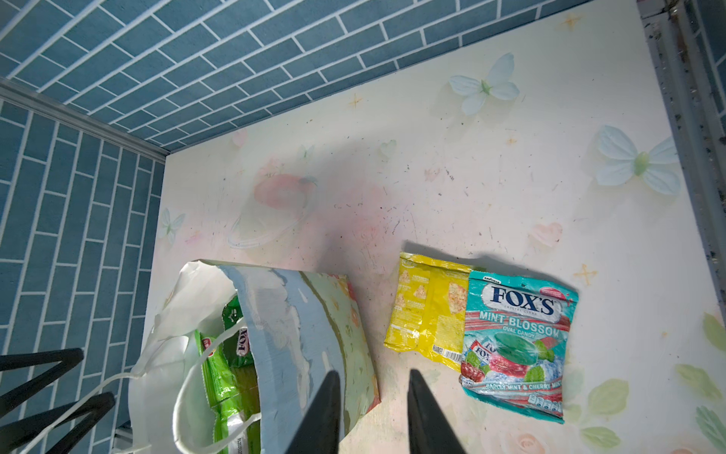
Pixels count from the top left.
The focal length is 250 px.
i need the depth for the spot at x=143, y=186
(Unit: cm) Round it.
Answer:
78
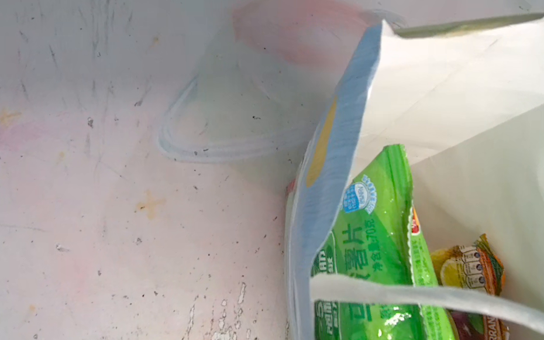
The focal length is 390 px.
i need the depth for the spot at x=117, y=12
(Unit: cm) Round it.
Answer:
39
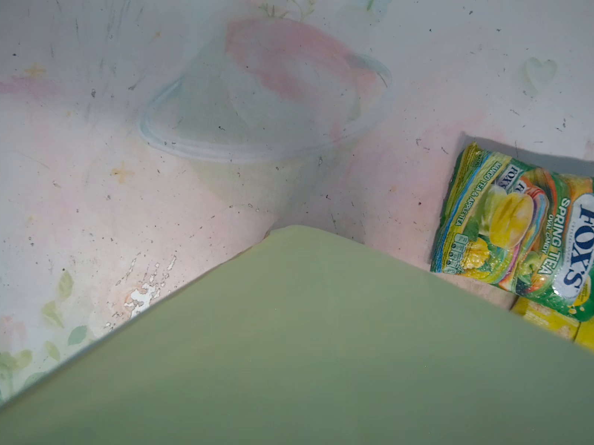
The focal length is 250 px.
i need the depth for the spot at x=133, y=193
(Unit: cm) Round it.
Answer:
29
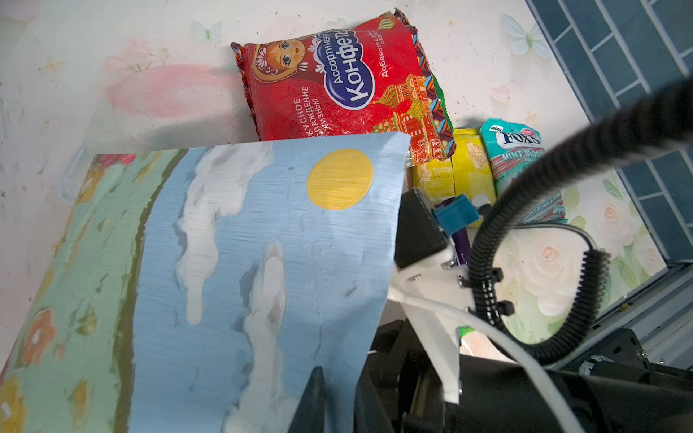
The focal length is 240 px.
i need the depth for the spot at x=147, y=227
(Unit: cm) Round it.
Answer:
14
